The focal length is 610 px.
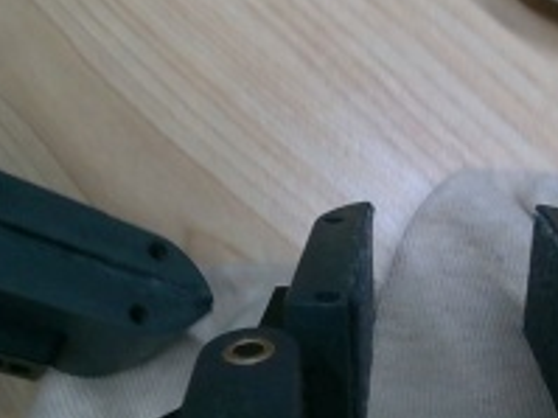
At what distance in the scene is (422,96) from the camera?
0.14 m

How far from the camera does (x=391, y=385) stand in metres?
0.10

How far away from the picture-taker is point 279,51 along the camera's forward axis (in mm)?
152

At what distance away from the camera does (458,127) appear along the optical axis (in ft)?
0.44

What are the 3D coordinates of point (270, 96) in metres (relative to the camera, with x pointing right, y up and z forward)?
(-0.001, 0.026, 0.145)

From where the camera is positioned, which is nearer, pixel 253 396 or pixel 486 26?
pixel 253 396

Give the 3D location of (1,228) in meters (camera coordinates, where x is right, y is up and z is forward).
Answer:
(-0.036, -0.003, 0.089)

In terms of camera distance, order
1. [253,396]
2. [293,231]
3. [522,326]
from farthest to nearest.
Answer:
[293,231]
[522,326]
[253,396]

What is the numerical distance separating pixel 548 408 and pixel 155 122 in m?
0.10

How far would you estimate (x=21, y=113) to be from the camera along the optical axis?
150 mm

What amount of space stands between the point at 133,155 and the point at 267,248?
0.125 ft

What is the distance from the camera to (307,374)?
7.3 cm

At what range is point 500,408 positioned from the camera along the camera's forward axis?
92 mm

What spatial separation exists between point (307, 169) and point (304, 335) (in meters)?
0.07

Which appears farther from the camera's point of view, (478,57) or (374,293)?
(478,57)

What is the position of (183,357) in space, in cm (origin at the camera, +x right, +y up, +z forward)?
(-1.4, -2.3, 9.6)

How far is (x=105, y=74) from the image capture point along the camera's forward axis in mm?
154

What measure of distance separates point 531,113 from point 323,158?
50 millimetres

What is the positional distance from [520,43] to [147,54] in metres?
0.09

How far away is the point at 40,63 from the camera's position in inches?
6.23

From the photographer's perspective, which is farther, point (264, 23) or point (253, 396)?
point (264, 23)

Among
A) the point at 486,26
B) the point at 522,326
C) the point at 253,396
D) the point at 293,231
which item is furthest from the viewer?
the point at 486,26
